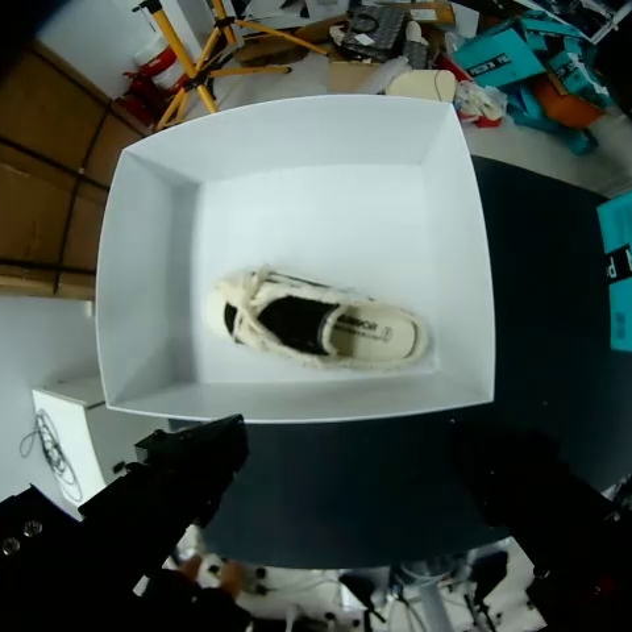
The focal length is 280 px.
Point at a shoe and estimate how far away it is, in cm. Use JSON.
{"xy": [312, 323], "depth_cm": 27.5}
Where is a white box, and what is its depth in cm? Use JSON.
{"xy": [339, 190], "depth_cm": 33.9}
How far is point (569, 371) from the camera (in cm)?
35.7
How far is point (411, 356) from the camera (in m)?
0.31
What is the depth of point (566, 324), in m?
0.36
